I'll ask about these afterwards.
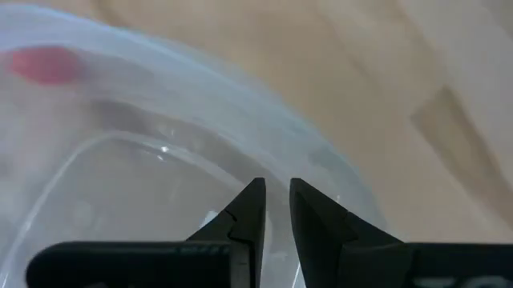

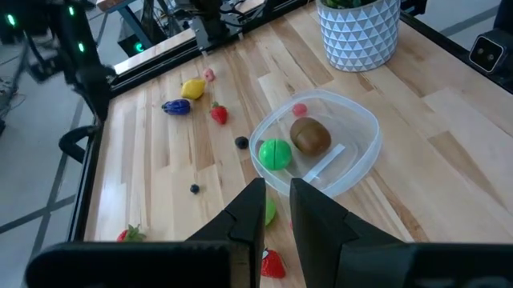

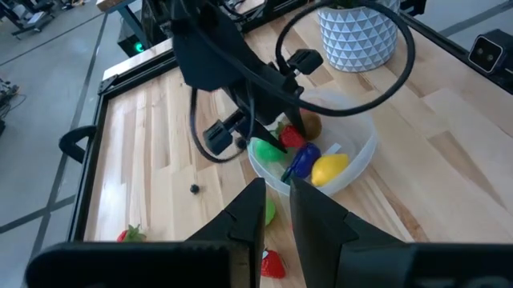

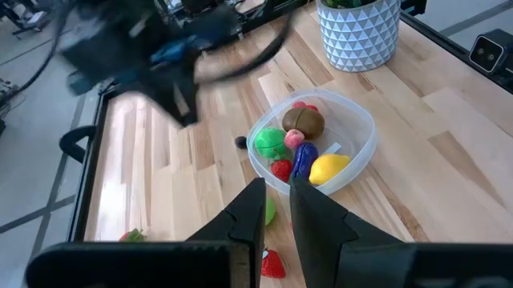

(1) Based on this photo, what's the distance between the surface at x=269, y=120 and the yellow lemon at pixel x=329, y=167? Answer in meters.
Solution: roughly 0.178m
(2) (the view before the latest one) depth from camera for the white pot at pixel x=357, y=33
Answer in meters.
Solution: roughly 0.415m
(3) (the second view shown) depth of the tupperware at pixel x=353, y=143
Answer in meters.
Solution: roughly 0.399m
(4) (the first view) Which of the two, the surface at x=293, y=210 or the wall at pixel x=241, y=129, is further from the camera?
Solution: the wall at pixel x=241, y=129
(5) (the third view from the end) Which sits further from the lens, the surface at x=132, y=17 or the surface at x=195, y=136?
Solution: the surface at x=132, y=17
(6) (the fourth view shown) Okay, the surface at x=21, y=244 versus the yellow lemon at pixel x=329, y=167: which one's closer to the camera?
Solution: the yellow lemon at pixel x=329, y=167
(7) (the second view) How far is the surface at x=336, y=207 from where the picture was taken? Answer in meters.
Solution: roughly 0.078m
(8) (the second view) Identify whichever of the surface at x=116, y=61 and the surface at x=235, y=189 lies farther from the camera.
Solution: the surface at x=116, y=61
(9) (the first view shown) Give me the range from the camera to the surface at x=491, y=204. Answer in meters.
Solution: roughly 0.141m
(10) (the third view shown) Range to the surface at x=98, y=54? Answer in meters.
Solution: roughly 3.235m
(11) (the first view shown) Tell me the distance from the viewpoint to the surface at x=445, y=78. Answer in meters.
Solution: roughly 0.142m
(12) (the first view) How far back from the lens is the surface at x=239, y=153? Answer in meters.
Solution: roughly 0.126m
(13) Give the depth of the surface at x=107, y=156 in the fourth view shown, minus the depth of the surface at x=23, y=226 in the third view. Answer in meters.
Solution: -1.273m
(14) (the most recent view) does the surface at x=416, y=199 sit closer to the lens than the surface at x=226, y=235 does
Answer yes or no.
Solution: no
